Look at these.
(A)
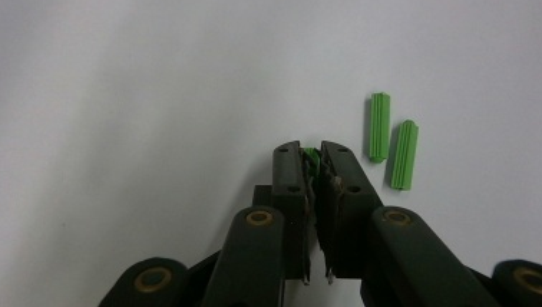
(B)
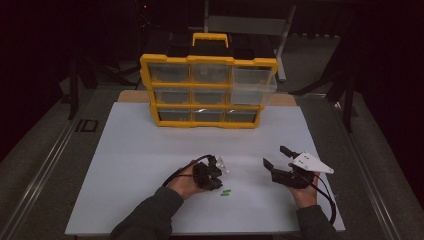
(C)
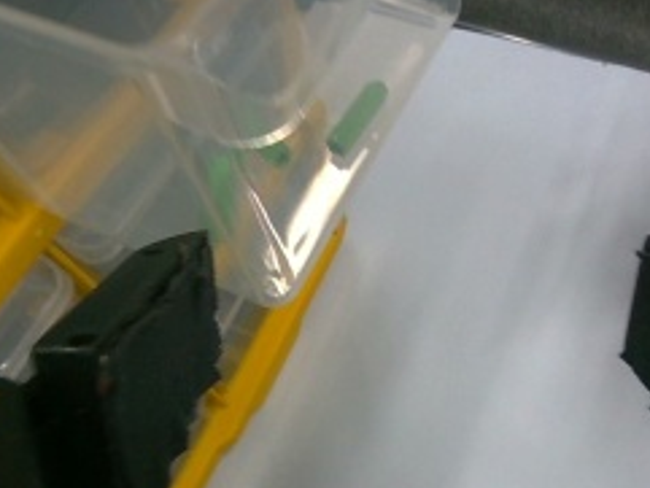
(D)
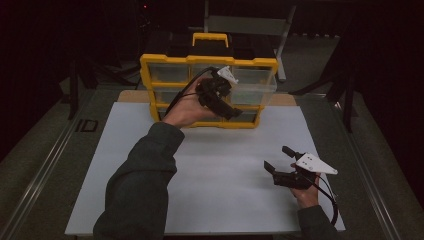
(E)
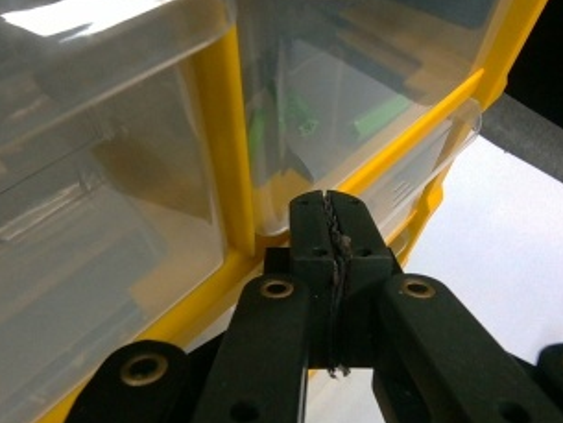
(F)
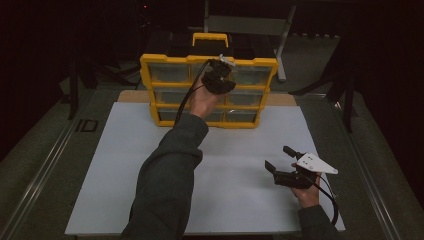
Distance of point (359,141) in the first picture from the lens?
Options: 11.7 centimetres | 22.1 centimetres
11.7 centimetres

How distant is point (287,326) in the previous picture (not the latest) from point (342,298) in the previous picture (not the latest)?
2.0 centimetres

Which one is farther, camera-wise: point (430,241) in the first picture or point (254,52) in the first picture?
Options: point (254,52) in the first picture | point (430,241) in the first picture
point (254,52) in the first picture

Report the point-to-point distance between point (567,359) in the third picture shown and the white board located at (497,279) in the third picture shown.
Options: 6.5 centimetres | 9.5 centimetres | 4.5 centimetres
6.5 centimetres

